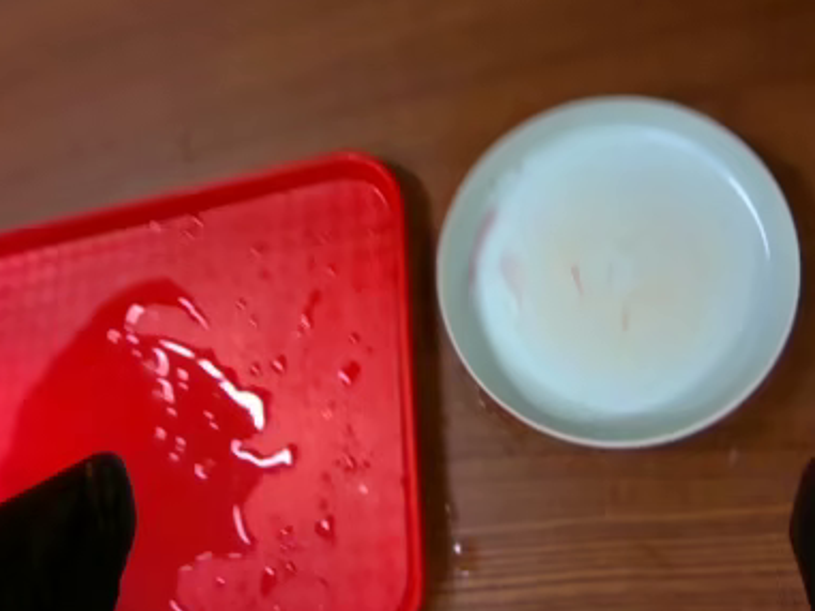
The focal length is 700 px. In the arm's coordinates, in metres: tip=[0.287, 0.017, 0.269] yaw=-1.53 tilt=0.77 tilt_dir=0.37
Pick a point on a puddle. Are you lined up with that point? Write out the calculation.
Puddle: pixel (193, 377)
Spot straight below the gripper: (629, 458)
Gap right in the image ≈ -0.273 m
Gap up in the image ≈ 0.046 m
Image right, in the arm's axes = (cos(yaw), sin(yaw)) = (cos(-1.53), sin(-1.53)) = (0.041, -0.999)
Image up, in the arm's axes = (-sin(yaw), cos(yaw)) = (0.999, 0.041)
Move = gap right × image right + gap up × image up = -0.273 × (0.041, -0.999) + 0.046 × (0.999, 0.041) = (0.035, 0.275) m
Goal = tip + move = (0.287, 0.017) + (0.035, 0.275) = (0.322, 0.292) m
Length of the move = √(0.035² + 0.275²) = 0.277 m
Lined up (within 0.02 m)? 0.277 ≥ 0.02, so no
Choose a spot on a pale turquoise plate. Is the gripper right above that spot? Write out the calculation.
Pale turquoise plate: pixel (619, 270)
Spot straight below the gripper: (629, 458)
Gap right in the image ≈ 0.001 m
Gap up in the image ≈ 0.098 m
Image right, in the arm's axes = (cos(yaw), sin(yaw)) = (cos(-1.53), sin(-1.53)) = (0.041, -0.999)
Image up, in the arm's axes = (-sin(yaw), cos(yaw)) = (0.999, 0.041)
Move = gap right × image right + gap up × image up = 0.001 × (0.041, -0.999) + 0.098 × (0.999, 0.041) = (0.098, 0.003) m
Goal = tip + move = (0.287, 0.017) + (0.098, 0.003) = (0.385, 0.020) m
Length of the move = √(0.098² + 0.003²) = 0.098 m
Lined up (within 0.02 m)? 0.098 ≥ 0.02, so no
